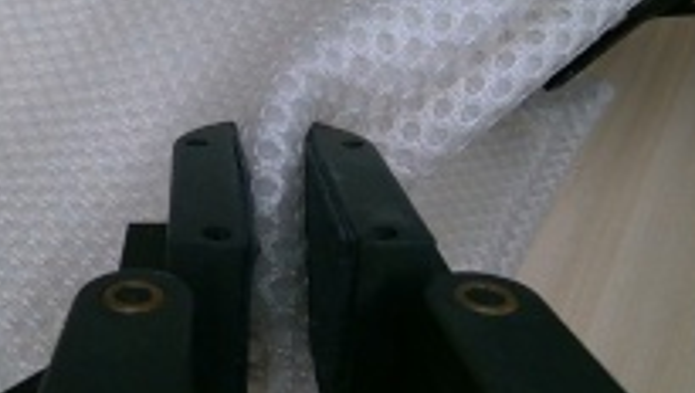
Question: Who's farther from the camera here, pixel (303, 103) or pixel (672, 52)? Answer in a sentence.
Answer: My answer is pixel (672, 52).

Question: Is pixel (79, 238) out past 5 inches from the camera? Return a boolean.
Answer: True

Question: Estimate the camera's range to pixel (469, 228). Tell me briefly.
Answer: Roughly 7.5 inches.

